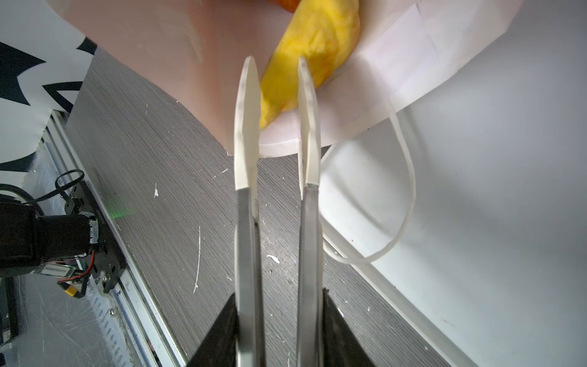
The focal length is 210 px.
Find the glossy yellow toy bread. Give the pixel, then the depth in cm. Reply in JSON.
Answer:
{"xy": [319, 38], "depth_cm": 12.3}

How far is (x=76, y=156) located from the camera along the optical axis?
40.8 cm

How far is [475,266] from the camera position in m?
0.147

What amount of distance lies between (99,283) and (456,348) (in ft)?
1.482

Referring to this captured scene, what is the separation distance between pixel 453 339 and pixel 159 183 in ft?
1.170

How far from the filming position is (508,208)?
0.465 feet

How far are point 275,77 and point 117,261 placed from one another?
0.351 metres

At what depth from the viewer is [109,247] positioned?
12.75 inches

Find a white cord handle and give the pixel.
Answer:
[413,178]

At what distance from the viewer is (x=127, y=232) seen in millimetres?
328

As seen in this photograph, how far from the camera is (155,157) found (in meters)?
0.308

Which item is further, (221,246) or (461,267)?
(221,246)

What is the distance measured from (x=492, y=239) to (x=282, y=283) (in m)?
0.172

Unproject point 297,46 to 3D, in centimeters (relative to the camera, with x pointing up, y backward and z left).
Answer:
(7.9, -12.6, -1.0)

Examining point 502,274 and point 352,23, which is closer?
point 352,23

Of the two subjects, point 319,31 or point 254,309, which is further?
point 319,31

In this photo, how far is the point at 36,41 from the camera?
15.45 inches

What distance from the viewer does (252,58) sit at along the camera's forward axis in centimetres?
11.1

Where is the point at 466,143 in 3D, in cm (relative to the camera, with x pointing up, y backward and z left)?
(2.9, -15.3, -13.8)
